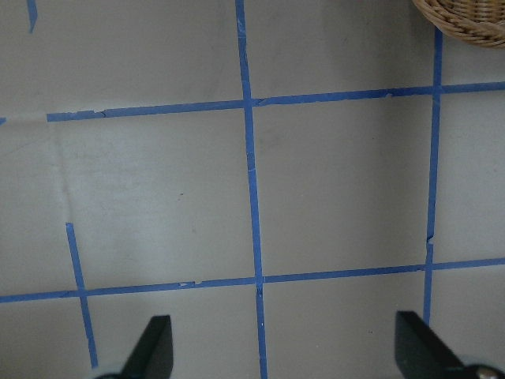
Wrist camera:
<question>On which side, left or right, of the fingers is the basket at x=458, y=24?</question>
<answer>Right.</answer>
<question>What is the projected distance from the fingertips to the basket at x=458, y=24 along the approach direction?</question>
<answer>23.2 centimetres.</answer>
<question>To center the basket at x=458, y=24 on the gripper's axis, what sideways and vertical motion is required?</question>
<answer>19.4 centimetres to the right, 20.0 centimetres up.</answer>
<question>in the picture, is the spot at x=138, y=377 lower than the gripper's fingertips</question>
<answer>Yes.</answer>
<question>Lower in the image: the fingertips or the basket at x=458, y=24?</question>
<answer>The fingertips.</answer>
